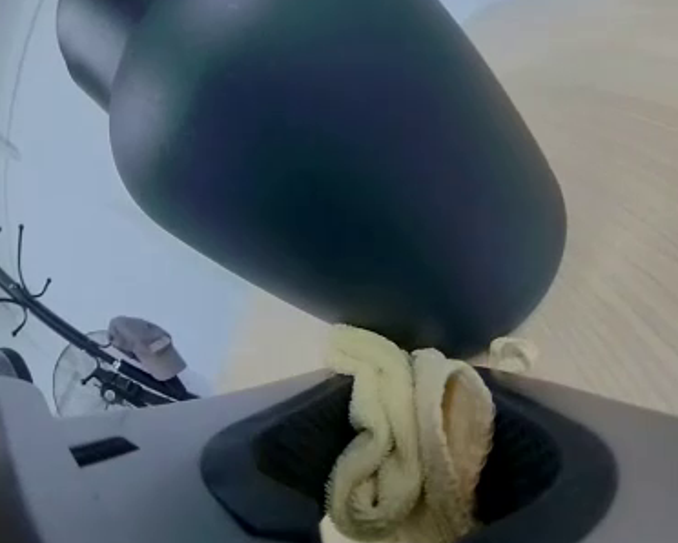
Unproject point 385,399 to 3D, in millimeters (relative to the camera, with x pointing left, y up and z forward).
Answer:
(-15, -48, 99)

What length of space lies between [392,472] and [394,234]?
3.30 inches

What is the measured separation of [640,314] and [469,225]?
3.14 inches

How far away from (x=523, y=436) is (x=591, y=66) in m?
0.28

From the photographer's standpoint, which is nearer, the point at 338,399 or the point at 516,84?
the point at 338,399

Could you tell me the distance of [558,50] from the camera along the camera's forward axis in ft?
0.58

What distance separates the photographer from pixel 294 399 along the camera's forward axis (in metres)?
0.09

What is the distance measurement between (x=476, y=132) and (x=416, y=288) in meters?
0.06

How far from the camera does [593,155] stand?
111 millimetres

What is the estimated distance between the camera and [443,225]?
81mm

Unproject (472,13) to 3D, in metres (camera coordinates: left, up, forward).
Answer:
(-0.381, 0.814, 0.579)

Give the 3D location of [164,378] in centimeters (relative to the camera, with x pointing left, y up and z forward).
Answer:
(61.9, -37.9, 93.4)

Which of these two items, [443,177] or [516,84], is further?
[516,84]

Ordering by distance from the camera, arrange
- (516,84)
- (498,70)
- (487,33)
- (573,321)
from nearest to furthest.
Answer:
(573,321) < (516,84) < (498,70) < (487,33)

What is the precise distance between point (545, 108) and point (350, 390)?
249mm

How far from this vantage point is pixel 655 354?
0.190ft

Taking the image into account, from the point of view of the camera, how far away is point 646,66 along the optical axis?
0.09m

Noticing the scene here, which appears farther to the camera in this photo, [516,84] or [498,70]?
[498,70]

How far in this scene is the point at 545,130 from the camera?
0.15 m

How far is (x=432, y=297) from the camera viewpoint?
0.10m

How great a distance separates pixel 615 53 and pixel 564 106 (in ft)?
0.25

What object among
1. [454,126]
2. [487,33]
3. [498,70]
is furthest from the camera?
[487,33]

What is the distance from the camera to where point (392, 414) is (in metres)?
0.10
